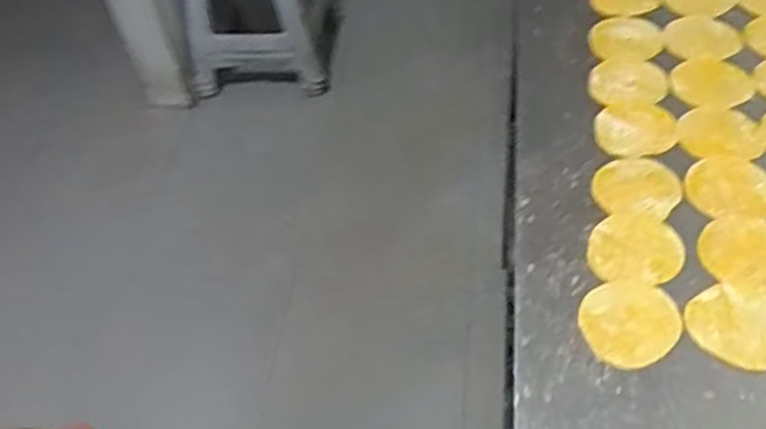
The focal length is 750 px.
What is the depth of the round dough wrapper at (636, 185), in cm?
74.1
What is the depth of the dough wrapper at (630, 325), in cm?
64.3
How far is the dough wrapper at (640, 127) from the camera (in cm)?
79.1
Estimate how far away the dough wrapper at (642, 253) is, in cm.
69.4
